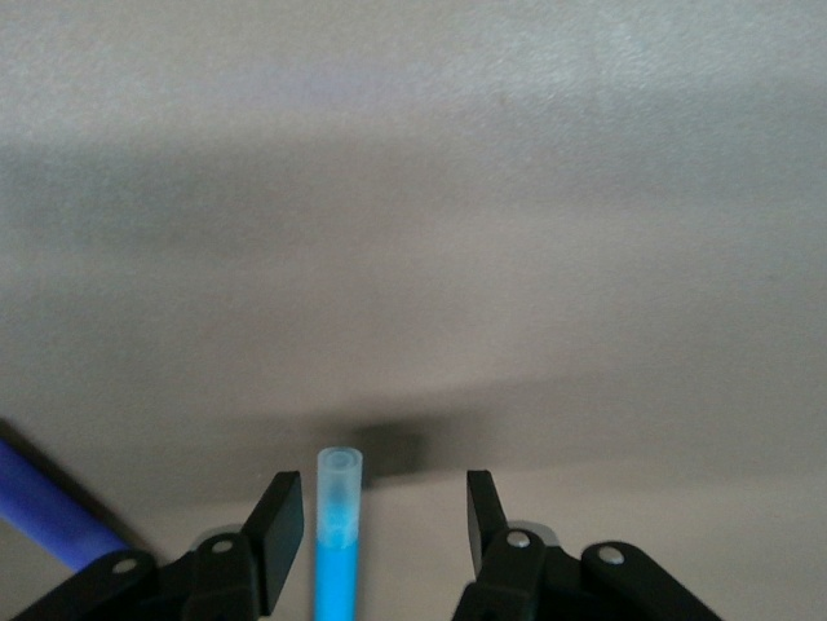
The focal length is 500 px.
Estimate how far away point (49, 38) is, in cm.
13.4
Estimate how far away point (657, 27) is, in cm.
14.2
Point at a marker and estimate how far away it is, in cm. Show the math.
Position in the image: (339, 544)
Edges: (317, 533), (358, 534)
Apparent size = sqrt((358 - 317)^2 + (534 - 533)^2) = 41 px
Physical size ≈ 1.5 cm
Depth = focal length * physical size / apparent size = 500 * 1.5 / 41 = 18.3 cm
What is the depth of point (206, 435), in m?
0.18
